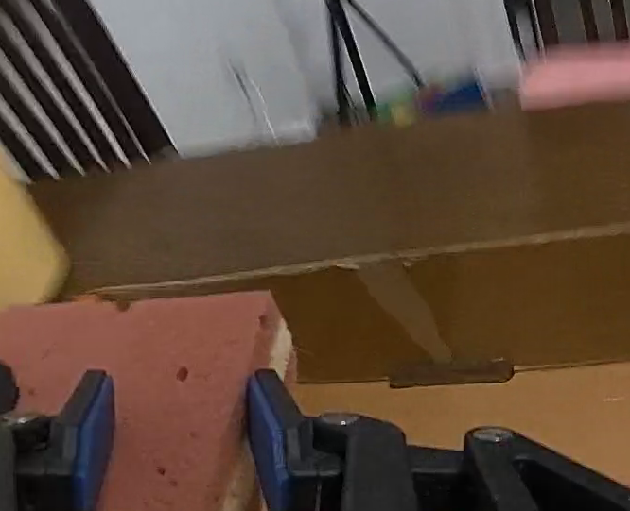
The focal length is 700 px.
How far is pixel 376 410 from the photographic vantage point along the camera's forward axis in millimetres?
315

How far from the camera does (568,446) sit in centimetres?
27.2

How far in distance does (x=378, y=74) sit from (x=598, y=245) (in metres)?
1.59

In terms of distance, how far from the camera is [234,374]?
0.13m

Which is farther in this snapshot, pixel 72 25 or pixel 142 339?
pixel 72 25

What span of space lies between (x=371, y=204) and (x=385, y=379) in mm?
143

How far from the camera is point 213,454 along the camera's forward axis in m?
0.12

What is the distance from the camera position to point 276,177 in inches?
19.66

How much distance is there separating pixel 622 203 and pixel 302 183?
0.712 ft

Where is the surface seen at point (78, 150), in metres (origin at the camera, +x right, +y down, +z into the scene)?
(-0.339, -0.152, 0.969)

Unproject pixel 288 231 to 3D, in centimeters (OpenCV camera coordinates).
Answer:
(-1.7, -1.5, 44.4)

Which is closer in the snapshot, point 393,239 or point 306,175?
point 393,239

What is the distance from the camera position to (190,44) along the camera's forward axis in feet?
4.58

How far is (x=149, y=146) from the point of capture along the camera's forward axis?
1.10m

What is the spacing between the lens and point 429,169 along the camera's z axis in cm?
45.0

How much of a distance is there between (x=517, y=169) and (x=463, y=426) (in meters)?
0.19

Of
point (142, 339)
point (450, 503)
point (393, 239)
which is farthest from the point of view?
point (393, 239)

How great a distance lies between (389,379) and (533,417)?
2.88 inches

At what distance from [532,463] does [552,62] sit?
3.359 feet

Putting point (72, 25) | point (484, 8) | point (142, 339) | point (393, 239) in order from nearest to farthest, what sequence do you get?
point (142, 339) → point (393, 239) → point (72, 25) → point (484, 8)

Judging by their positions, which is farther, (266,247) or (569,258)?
(266,247)

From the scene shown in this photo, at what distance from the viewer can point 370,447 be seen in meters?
0.09

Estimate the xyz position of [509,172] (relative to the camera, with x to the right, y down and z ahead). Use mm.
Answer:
(122, -50, 423)
